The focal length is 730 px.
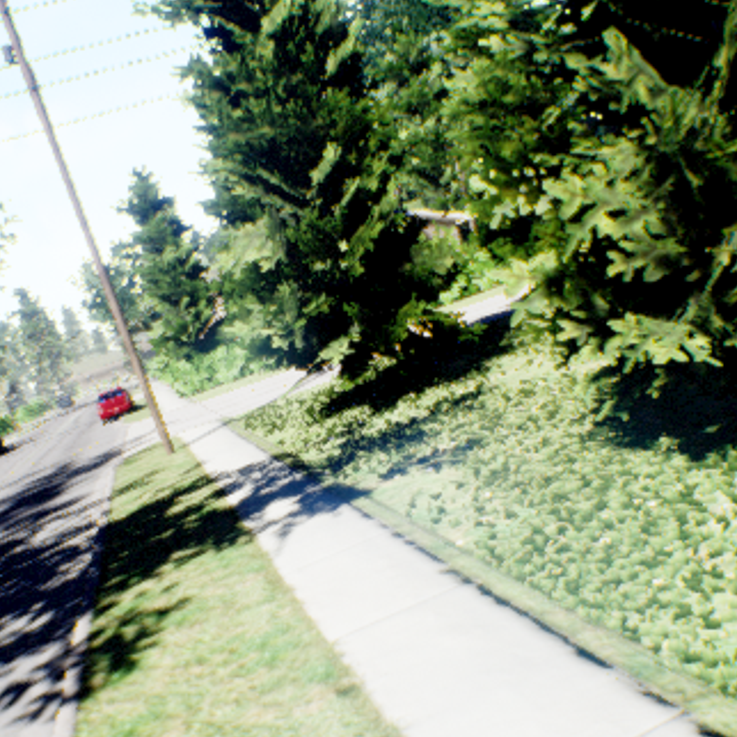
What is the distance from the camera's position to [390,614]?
5.36m

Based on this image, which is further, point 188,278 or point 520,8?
point 188,278

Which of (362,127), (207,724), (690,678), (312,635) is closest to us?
(690,678)

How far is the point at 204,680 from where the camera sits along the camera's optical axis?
16.9ft

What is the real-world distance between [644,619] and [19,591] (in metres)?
8.60

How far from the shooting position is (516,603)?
16.3ft

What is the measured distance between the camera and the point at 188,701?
16.1ft

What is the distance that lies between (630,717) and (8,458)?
39.3 m

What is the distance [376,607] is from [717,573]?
2.36 meters

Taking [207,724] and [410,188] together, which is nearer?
[207,724]

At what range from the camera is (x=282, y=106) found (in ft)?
46.1

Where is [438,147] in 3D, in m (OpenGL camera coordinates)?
(6.72, 22.09, -77.30)

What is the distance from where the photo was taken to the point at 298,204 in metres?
14.9

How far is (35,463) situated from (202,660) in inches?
1035

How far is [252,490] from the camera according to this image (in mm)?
10882

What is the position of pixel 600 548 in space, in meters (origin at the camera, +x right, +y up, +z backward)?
(1.71, -1.36, -5.54)

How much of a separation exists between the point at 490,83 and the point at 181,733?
23.3m

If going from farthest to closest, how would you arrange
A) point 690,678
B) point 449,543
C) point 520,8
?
point 520,8 → point 449,543 → point 690,678

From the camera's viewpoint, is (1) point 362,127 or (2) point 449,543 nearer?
(2) point 449,543

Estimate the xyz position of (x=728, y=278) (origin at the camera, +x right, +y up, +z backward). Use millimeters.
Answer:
(2706, 658, -5877)

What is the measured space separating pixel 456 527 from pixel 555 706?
3281 mm

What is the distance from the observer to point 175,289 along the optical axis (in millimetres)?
38980

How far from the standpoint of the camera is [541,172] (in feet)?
24.2
